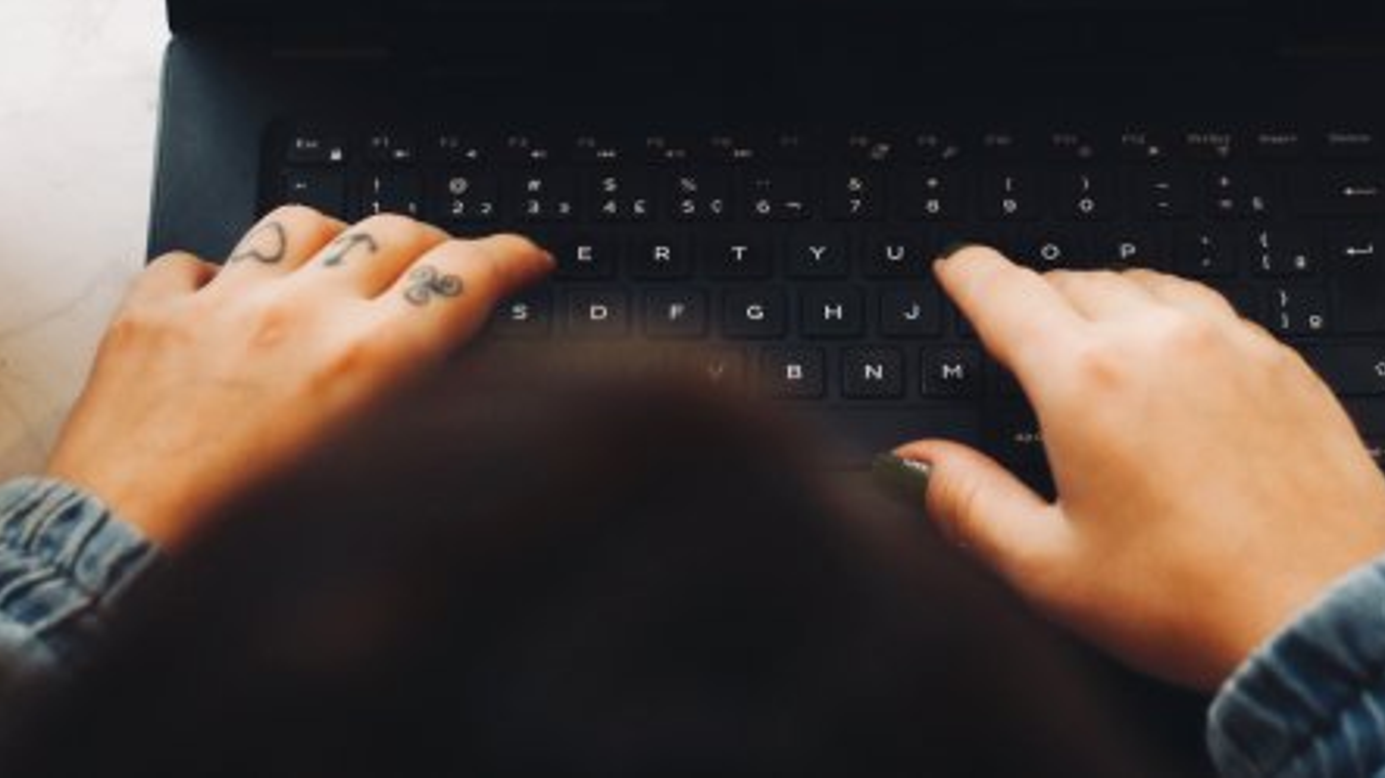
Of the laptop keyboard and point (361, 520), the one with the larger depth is the laptop keyboard.
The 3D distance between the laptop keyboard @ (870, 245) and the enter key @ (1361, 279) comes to 119 mm.
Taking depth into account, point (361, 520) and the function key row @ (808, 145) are 273 mm apart.
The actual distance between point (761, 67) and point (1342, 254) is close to 152 mm.
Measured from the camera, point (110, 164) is 768 mm away.
